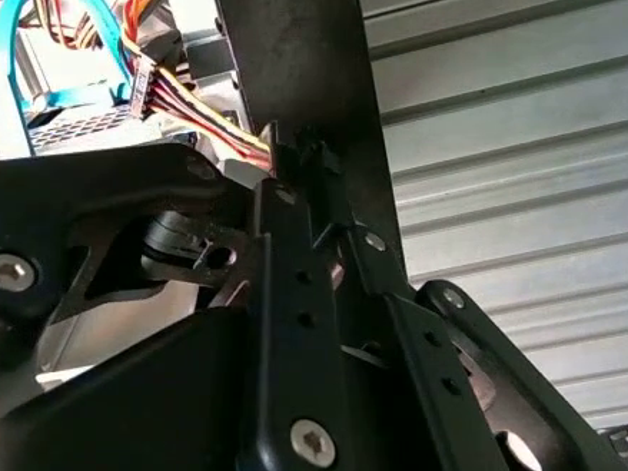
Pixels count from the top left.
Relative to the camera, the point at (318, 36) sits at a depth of 14.7 centimeters.
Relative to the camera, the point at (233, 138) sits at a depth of 15.3 centimeters.
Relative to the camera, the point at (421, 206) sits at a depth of 37.6 centimeters.
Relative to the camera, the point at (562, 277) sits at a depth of 41.0 centimeters.
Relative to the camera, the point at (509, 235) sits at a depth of 39.1 centimeters.
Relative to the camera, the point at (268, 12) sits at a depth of 14.3 centimeters.
